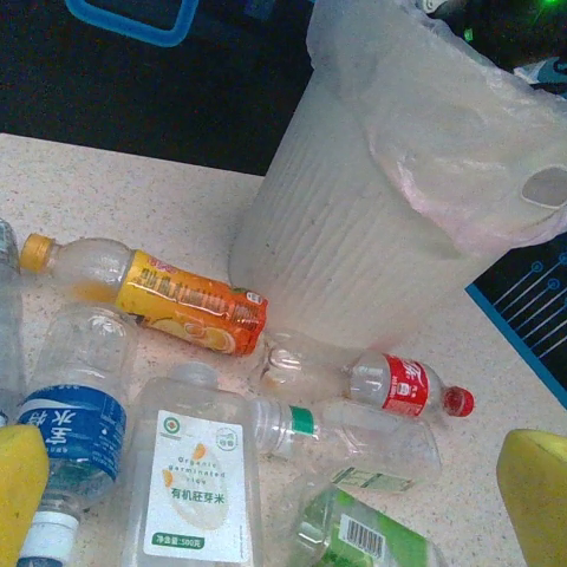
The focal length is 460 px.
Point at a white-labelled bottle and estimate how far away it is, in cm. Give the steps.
Location: (187, 496)
Edge pixels: (126, 464), (256, 464)
Size in the image = 256 − 126 = 130 px
True size ≈ 8.3 cm
Depth = focal length × true size / size in the image = 460 × 8.3 / 130 = 29.4 cm
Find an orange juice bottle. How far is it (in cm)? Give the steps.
Location: (195, 307)
Edge pixels: (25, 244), (260, 331)
Size in the image = √((260 − 25)² + (331 − 244)²) = 251 px
True size ≈ 20.0 cm
Depth = focal length × true size / size in the image = 460 × 20.0 / 251 = 36.7 cm
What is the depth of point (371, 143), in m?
0.348
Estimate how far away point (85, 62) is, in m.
0.492
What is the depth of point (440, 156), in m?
0.325
